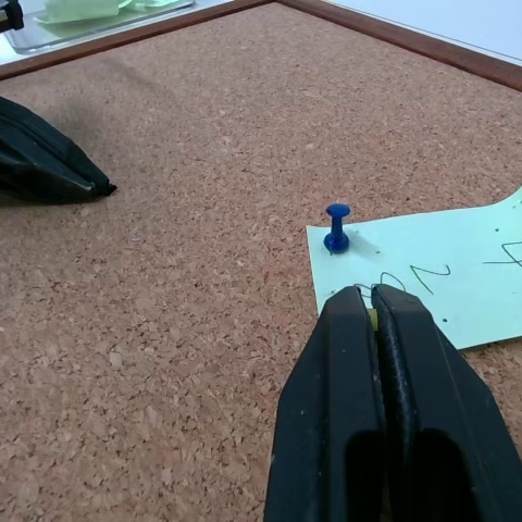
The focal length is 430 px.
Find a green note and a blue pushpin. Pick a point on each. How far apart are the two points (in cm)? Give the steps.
Green note: at (460, 277), depth ≈ 11.7 cm
Blue pushpin: at (336, 226), depth ≈ 12.4 cm
Offset in the image plane ≈ 3.7 cm
Depth offset = 12.4 − 11.7 = 0.7 cm
Distance = √(offset in the image plane² + depth offset²) = √(3.7² + 0.7²) = 3.8 cm
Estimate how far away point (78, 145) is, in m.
0.18
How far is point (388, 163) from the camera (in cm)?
15.8
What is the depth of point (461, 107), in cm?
18.4
